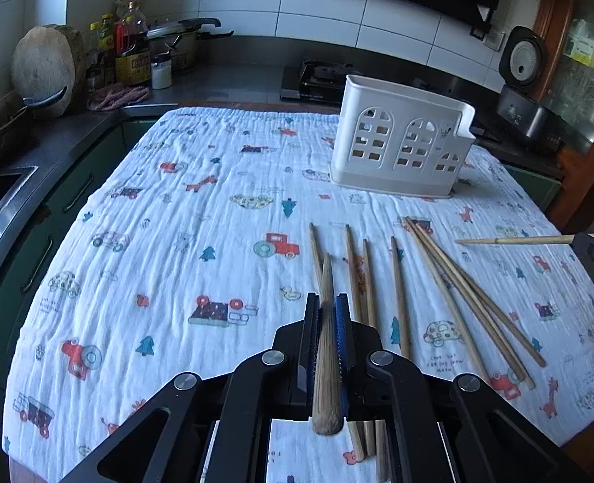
How much distance separates the camera from the spot at x=187, y=83? In cm, please.
73.0 centimetres.
How far into the scene is the spot at x=385, y=408, counting from the camera? In cm, please.
6.6 centimetres.
Give me the depth of the spot at x=152, y=177. In cm, please.
35.7 centimetres.
which one closer to camera, the spot at x=336, y=105 or the spot at x=449, y=230?
The spot at x=449, y=230.
Between the spot at x=400, y=248 and the spot at x=185, y=27, which is nearer the lens?
The spot at x=400, y=248.
How far off is the spot at x=336, y=105 from the spot at x=385, y=408? In cm, please.
74.8 centimetres.
What distance is there between the spot at x=449, y=230 and the spot at x=400, y=248? In cm, please.
9.4 centimetres.
how far between the spot at x=185, y=27 and the spot at x=152, y=177
In cm, please.
75.7 centimetres.
